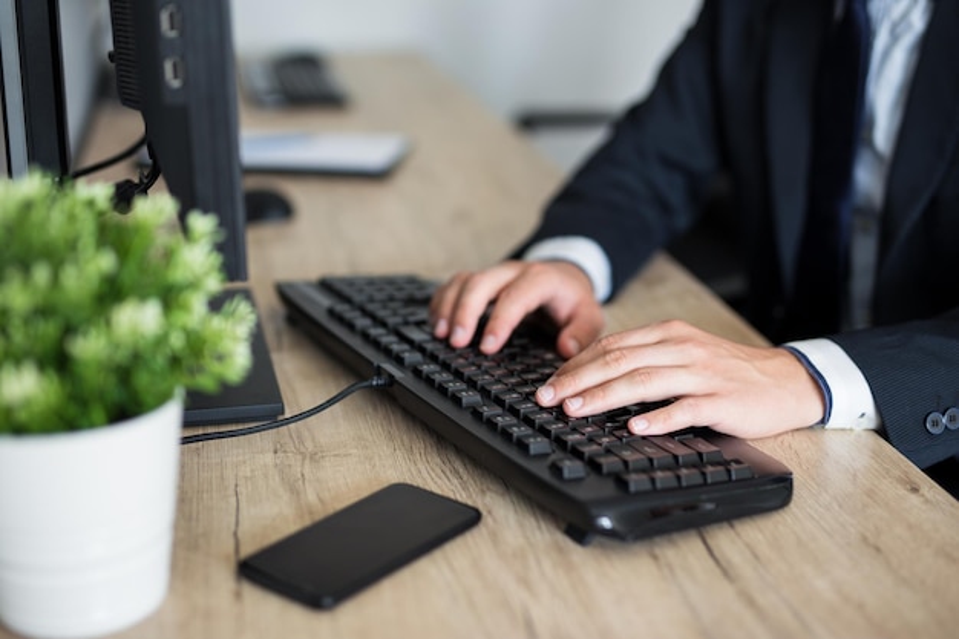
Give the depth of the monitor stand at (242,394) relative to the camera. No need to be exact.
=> 1.4 m
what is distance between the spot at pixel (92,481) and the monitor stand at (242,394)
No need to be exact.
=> 0.3 m
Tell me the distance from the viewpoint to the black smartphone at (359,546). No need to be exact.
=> 1.2 m
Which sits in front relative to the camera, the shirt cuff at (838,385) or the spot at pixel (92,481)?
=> the spot at pixel (92,481)
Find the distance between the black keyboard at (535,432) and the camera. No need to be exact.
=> 1.2 m
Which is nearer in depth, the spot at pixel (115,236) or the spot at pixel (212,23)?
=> the spot at pixel (115,236)
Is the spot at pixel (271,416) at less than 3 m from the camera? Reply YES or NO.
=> YES
